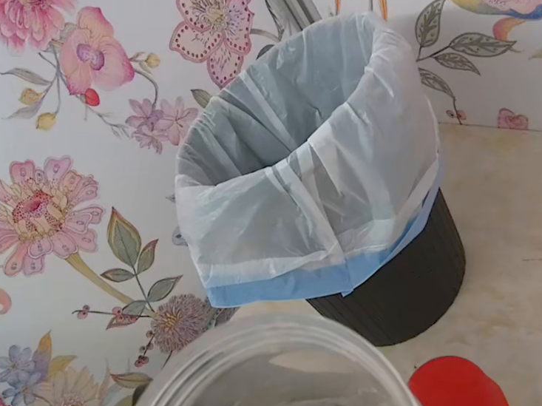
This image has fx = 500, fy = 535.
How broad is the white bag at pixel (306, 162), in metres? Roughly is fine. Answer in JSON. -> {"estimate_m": 0.23}
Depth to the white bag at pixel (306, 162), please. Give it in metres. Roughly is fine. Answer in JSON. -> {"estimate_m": 0.38}
